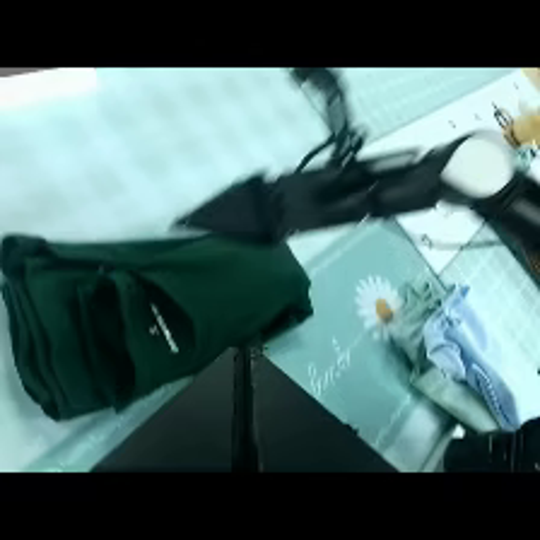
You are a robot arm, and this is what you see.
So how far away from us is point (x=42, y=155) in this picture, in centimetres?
63.8 centimetres
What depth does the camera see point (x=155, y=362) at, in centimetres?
55.8 centimetres
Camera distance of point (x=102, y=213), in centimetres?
65.1 centimetres
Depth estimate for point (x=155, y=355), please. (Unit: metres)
0.561 metres
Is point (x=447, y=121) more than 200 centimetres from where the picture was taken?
no
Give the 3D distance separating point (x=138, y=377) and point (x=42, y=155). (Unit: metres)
0.281 metres
